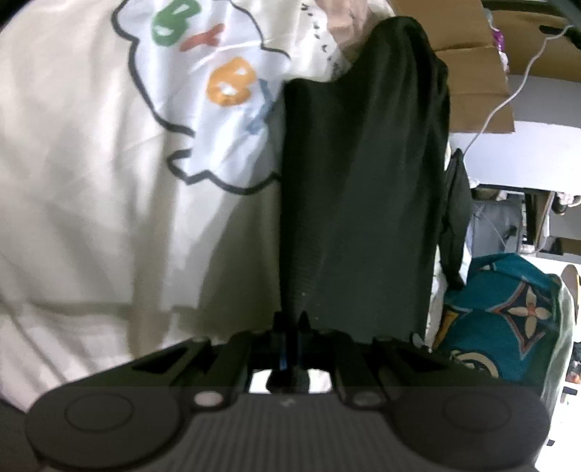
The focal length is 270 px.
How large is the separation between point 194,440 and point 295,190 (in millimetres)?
150

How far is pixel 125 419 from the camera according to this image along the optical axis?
47 millimetres

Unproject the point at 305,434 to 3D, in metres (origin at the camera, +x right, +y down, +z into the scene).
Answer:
(0.004, 0.040, 0.049)

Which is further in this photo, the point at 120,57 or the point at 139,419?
the point at 120,57

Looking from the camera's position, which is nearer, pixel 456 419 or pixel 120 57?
pixel 456 419

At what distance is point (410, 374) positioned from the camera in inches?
2.70

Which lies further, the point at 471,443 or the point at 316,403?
the point at 316,403

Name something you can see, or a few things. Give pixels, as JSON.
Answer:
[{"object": "white cable", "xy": [525, 76]}, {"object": "teal patterned bag", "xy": [508, 316]}, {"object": "cream bedsheet", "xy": [90, 203]}, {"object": "black garment", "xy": [363, 189]}]

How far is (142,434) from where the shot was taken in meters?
0.043

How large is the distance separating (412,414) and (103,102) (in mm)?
175

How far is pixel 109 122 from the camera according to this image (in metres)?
0.101

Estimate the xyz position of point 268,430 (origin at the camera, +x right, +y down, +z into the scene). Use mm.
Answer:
(-4, 39, 50)

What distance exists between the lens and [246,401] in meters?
0.060

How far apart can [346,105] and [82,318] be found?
0.790ft

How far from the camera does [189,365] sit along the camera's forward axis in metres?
0.078

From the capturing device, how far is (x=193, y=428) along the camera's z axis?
4.9 centimetres

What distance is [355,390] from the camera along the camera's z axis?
0.209 feet
